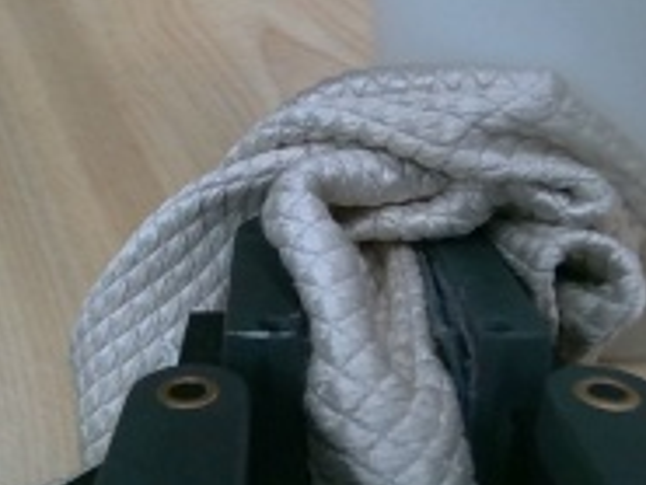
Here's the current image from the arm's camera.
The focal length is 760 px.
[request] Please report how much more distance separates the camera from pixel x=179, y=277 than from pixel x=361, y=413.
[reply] Approximately 24 mm
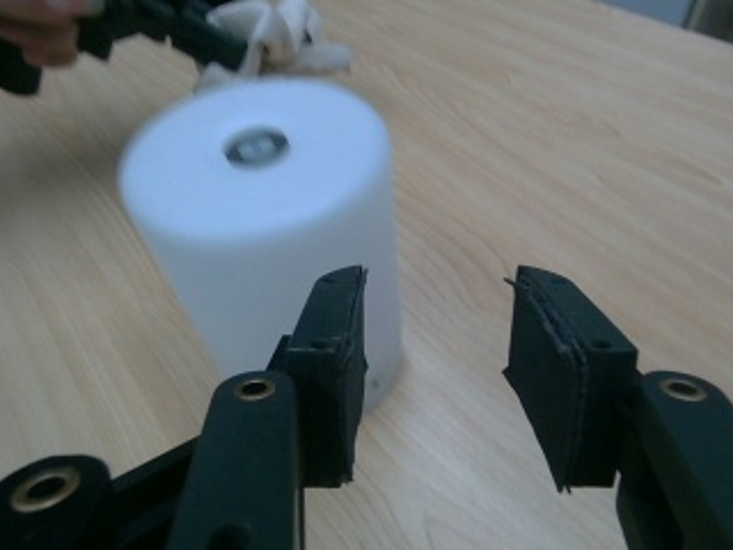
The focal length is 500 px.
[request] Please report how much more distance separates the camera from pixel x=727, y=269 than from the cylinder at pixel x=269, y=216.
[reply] Approximately 119 mm
